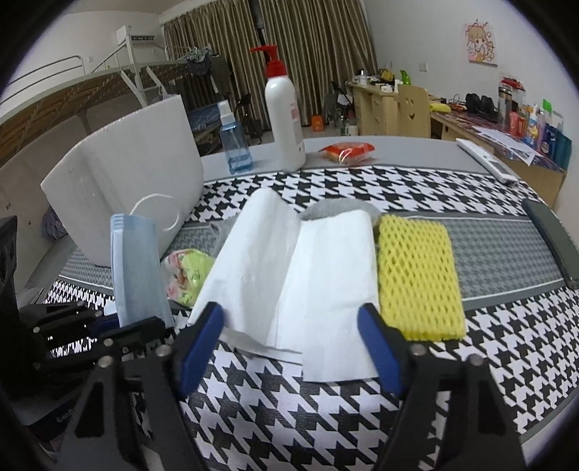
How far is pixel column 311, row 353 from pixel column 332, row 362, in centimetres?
Around 1.4 centimetres.
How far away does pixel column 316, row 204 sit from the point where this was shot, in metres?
Around 0.208 metres.
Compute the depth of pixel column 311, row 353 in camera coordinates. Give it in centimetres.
Around 12.0 centimetres.
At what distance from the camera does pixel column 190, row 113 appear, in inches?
Around 114.5 inches.
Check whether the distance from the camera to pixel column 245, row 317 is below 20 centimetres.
Yes.
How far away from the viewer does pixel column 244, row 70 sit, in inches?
Around 105.8 inches.
